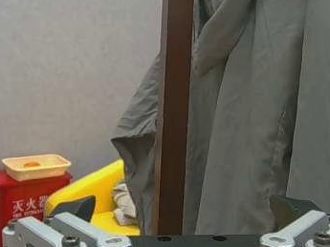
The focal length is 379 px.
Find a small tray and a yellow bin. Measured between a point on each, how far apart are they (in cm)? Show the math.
Small tray: at (36, 165), depth ≈ 184.0 cm
Yellow bin: at (105, 182), depth ≈ 187.3 cm
Offset across the image ≈ 34.3 cm
Depth offset = 187.3 - 184.0 = 3.3 cm
Distance = √(offset across the image² + depth offset²) = √(34.3² + 3.3²) = 34.5 cm
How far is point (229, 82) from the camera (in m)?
0.441
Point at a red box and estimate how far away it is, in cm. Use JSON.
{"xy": [29, 192], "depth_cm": 173.2}
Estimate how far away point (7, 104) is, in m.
1.868
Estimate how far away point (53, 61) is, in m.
1.979
